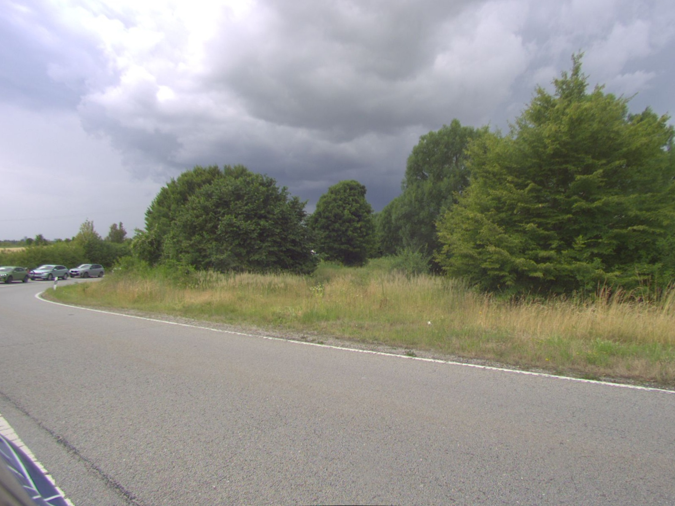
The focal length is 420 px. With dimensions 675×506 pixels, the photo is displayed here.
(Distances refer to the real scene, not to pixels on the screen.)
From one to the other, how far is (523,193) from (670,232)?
387cm

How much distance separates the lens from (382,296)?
13876 millimetres

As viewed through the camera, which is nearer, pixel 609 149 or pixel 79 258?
pixel 609 149

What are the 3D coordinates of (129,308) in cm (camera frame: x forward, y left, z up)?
(1499, 727, -188)

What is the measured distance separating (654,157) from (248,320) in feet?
39.3

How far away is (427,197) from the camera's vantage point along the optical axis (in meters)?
23.3

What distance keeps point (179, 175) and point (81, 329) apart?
26.6 metres

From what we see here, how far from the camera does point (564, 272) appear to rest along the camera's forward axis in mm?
11026

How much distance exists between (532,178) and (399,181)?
13666 millimetres

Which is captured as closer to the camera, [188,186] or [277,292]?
[277,292]

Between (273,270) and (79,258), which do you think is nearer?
(273,270)

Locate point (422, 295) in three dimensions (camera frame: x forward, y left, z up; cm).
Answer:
(1302, -266, -130)

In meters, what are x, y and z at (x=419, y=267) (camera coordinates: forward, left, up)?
(19.14, -3.77, -0.64)

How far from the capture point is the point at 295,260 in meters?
25.9

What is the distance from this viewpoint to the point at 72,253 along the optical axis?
203ft

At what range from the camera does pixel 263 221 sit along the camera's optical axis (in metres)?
23.7

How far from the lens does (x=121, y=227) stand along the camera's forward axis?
7221 cm

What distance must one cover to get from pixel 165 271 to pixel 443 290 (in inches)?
649

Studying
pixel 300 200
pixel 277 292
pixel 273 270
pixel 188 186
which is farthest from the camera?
pixel 188 186

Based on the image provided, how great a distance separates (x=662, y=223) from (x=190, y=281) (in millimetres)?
18825

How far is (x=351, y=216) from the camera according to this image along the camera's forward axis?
49.2 m

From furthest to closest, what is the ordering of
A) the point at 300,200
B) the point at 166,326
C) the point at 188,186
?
the point at 188,186, the point at 300,200, the point at 166,326

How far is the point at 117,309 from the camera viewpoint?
579 inches
